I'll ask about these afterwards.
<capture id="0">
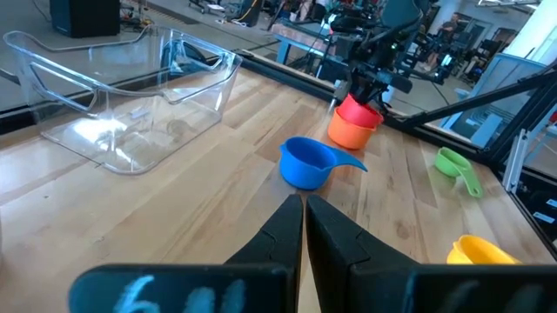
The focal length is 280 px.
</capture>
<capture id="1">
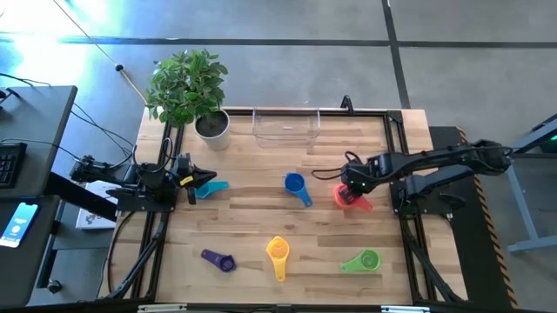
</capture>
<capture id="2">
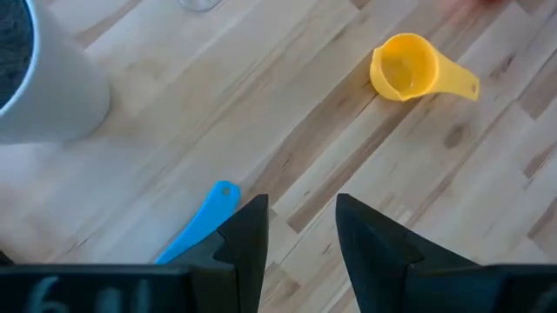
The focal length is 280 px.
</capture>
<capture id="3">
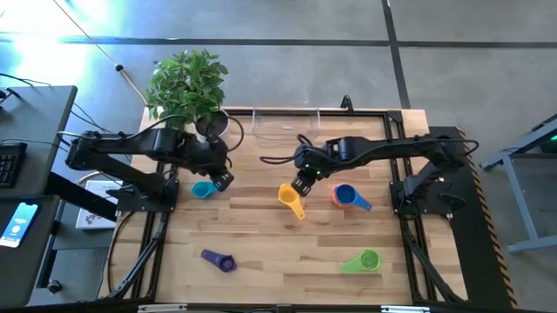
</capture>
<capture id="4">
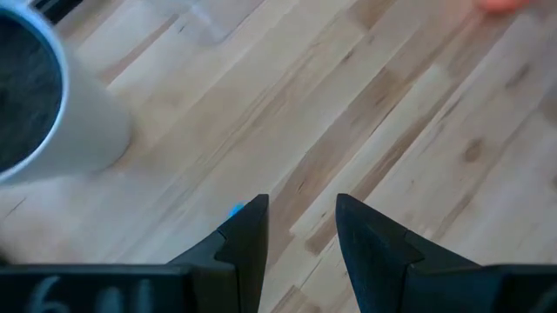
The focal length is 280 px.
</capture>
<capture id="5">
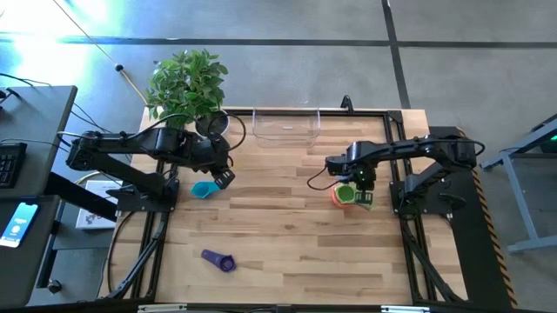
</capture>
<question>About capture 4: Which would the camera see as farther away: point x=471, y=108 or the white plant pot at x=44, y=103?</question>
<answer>Point x=471, y=108</answer>
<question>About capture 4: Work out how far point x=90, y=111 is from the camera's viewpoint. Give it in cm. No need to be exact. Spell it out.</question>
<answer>Twenty-two centimetres</answer>
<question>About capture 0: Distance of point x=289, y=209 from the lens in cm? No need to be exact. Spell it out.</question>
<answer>Nine centimetres</answer>
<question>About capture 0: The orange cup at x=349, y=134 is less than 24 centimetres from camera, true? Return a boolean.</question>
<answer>False</answer>
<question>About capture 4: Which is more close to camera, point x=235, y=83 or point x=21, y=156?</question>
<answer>Point x=21, y=156</answer>
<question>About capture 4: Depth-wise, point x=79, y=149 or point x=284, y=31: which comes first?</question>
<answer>Point x=79, y=149</answer>
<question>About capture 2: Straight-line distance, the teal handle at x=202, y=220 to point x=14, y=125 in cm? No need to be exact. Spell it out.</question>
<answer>Seventeen centimetres</answer>
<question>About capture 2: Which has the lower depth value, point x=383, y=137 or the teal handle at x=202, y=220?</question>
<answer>The teal handle at x=202, y=220</answer>
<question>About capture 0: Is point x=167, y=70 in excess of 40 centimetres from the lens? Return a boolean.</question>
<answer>True</answer>
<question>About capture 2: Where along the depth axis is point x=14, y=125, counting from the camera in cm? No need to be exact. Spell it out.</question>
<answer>Eighteen centimetres</answer>
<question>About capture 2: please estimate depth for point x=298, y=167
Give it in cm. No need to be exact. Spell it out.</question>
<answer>Thirty-three centimetres</answer>
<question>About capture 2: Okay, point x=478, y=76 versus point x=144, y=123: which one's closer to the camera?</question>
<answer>Point x=144, y=123</answer>
